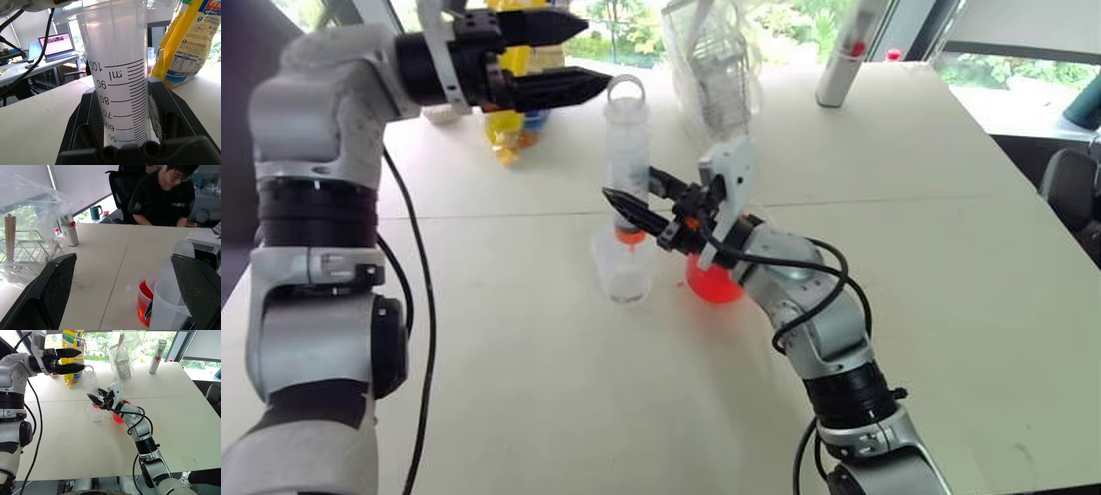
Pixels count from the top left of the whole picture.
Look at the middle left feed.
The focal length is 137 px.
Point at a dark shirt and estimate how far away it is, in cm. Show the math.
Pixel: (162, 196)
Opposite edges: (135, 191), (192, 209)
Apparent size = sqrt((192 - 135)^2 + (209 - 191)^2) = 60 px
Real size ≈ 42.6 cm
Distance = focal length * real size / apparent size = 137 * 42.6 / 60 = 97.3 cm
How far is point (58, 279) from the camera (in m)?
0.071
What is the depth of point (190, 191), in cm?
91.3
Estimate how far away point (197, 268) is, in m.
0.072
